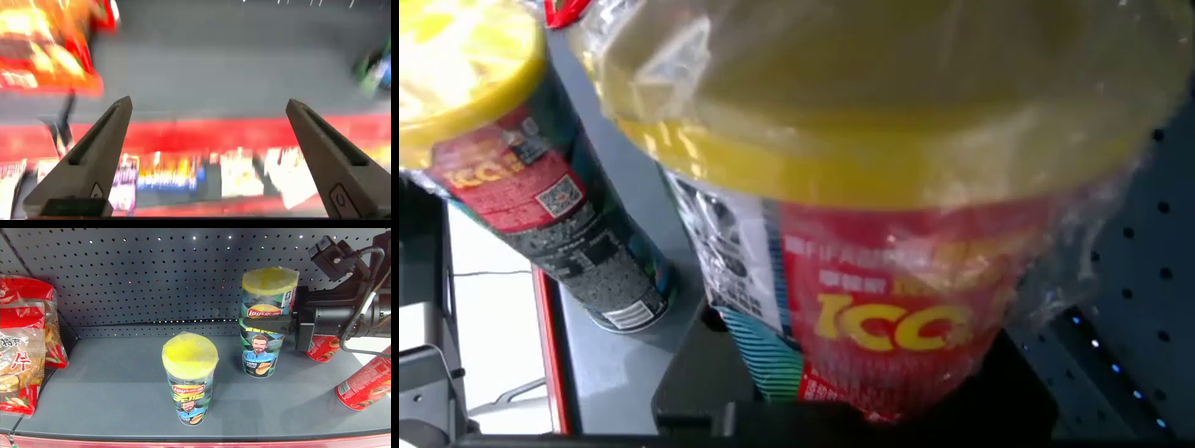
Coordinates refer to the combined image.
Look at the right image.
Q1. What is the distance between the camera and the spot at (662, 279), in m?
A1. Approximately 0.275 m

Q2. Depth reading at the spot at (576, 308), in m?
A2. Approximately 0.293 m

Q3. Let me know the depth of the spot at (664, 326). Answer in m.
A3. Approximately 0.282 m

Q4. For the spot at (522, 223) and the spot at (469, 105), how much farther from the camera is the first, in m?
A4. Approximately 0.038 m

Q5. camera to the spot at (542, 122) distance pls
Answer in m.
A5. Approximately 0.165 m

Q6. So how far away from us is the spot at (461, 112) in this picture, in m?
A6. Approximately 0.142 m

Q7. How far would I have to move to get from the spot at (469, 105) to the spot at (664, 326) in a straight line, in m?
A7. Approximately 0.181 m

